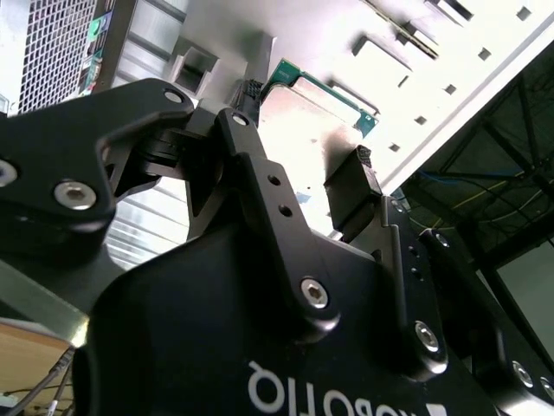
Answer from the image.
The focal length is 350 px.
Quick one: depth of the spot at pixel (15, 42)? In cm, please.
Approximately 17.2 centimetres.
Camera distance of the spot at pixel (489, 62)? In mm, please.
Estimated at 325 millimetres.
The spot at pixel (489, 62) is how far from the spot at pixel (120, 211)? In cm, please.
About 45.4 centimetres apart.
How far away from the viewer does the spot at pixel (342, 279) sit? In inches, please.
Roughly 3.5 inches.
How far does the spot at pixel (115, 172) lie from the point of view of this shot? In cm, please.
It's roughly 9.1 centimetres from the lens.
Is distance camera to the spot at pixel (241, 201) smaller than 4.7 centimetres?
No
